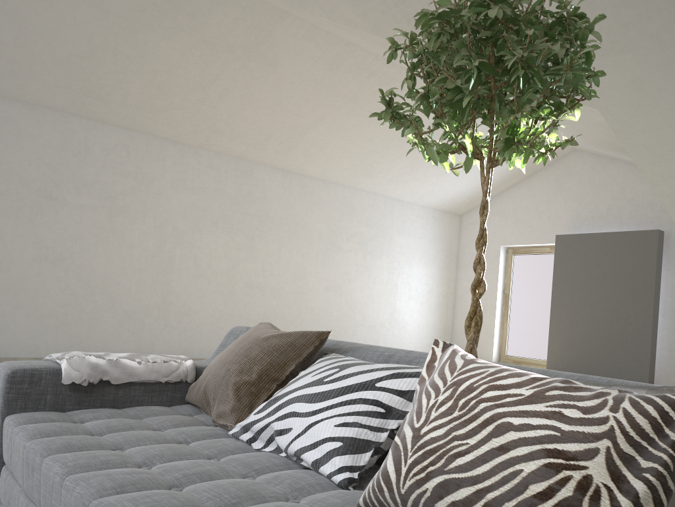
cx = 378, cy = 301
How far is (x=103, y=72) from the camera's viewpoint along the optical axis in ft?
20.1

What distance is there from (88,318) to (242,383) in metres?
5.90

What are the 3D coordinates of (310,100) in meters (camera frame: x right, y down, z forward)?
(-0.82, -2.47, 7.15)

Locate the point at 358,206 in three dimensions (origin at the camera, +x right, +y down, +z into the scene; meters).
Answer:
(-0.31, -1.56, 9.54)

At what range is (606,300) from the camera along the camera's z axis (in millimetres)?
8647

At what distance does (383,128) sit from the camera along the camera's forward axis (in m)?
8.00

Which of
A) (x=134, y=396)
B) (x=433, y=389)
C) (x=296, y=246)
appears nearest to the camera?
(x=433, y=389)

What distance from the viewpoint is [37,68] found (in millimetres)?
5923

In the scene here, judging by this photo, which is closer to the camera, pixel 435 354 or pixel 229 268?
pixel 435 354

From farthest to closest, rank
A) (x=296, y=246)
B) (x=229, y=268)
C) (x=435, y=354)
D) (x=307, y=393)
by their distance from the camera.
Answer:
(x=296, y=246), (x=229, y=268), (x=307, y=393), (x=435, y=354)

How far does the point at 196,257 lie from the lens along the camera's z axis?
771 cm

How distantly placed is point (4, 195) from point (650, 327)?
815 centimetres

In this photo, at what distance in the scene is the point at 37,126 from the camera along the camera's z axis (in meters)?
6.44

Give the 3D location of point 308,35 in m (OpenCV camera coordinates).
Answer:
(-0.73, -2.80, 6.14)

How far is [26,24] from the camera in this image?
5.40 meters

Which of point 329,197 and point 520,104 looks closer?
point 520,104

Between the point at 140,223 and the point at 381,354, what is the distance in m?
6.32

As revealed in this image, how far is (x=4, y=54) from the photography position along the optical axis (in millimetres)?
5684

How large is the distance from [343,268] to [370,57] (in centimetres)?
357

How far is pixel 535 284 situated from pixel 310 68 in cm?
550

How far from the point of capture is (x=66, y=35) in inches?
221

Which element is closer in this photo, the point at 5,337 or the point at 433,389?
the point at 433,389

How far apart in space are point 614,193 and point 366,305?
14.0 ft
